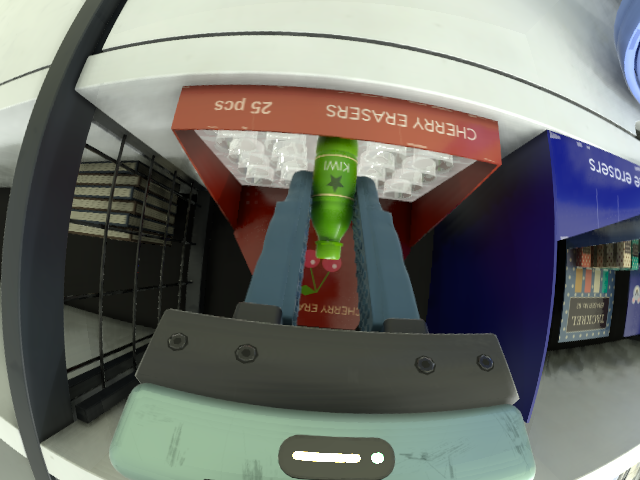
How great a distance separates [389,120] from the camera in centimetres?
13.7

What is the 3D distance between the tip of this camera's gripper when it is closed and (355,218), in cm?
3.6

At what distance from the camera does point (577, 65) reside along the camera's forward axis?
0.443 feet

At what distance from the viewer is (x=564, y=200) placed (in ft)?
0.420

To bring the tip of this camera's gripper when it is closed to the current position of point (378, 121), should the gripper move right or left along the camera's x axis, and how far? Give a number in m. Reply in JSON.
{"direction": "right", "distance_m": 0.021}

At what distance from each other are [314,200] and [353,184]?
0.021 meters

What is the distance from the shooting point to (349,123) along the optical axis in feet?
0.448

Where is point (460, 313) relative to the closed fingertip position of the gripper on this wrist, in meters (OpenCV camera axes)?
(0.115, 0.093, 0.074)

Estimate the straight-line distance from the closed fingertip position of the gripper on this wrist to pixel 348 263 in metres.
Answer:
0.132

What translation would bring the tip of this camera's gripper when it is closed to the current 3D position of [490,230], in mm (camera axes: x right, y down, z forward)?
(120, 22, 37)

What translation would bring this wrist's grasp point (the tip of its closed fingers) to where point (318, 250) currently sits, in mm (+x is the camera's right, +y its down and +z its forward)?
(-8, 34, -19)

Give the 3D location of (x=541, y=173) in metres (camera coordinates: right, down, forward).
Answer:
(0.127, -0.038, 0.140)

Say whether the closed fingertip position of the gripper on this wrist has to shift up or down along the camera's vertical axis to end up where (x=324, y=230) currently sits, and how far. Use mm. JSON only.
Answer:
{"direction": "down", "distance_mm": 25}

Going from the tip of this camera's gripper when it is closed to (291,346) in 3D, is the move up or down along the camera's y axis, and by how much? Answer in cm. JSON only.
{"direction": "down", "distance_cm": 5.1}

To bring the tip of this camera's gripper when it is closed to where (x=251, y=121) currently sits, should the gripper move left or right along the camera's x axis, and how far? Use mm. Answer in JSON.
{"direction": "left", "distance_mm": 40}

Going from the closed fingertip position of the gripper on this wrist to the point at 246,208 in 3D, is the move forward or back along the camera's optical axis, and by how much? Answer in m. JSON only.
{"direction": "forward", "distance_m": 0.122}

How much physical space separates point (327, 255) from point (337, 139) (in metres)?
0.057

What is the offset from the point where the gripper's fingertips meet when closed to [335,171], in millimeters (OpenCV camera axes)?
(0, -3, -24)

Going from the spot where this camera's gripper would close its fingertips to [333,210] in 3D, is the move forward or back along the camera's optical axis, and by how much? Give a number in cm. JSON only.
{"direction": "back", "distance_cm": 2.5}

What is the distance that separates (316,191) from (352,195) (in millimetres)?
17
